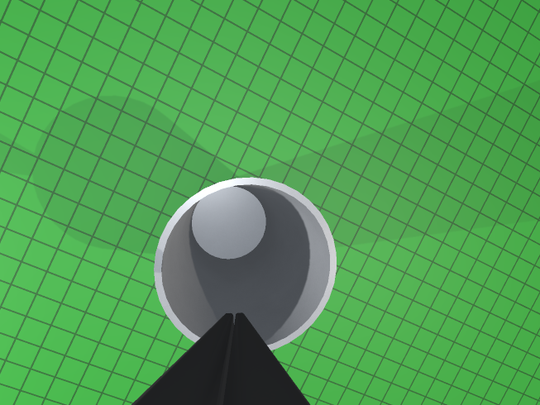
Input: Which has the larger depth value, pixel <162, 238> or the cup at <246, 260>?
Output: the cup at <246, 260>
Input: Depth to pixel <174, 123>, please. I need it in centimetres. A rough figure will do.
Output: 28 centimetres
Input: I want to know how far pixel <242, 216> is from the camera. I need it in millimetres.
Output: 294 millimetres
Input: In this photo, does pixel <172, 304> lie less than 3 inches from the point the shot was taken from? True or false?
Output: false
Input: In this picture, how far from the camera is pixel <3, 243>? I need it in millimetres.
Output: 275 millimetres
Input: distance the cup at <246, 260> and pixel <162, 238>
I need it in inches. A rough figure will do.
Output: 4 inches
